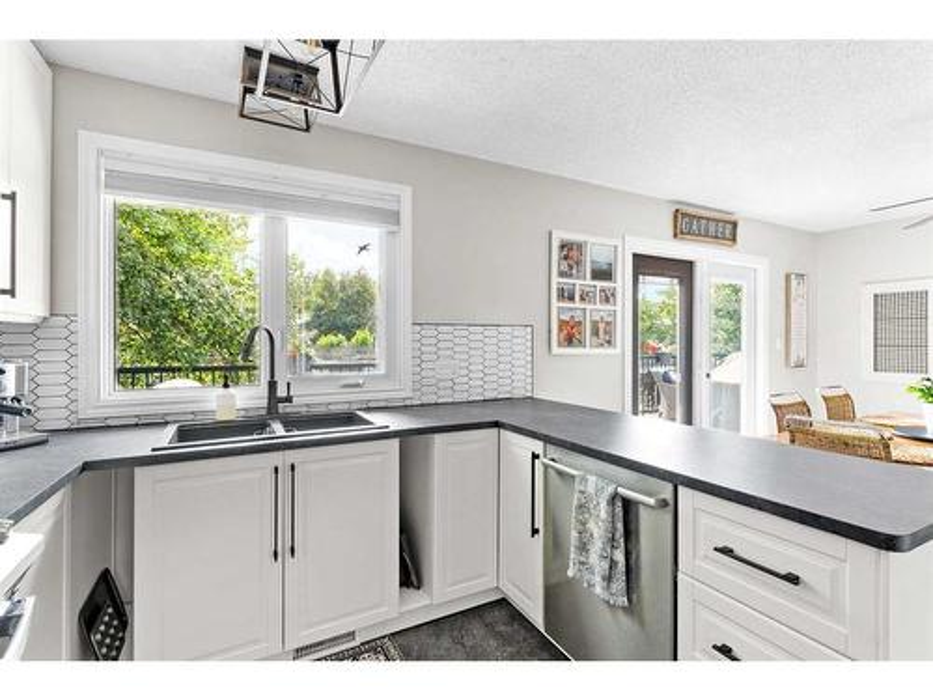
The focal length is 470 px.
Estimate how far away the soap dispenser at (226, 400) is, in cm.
205.7
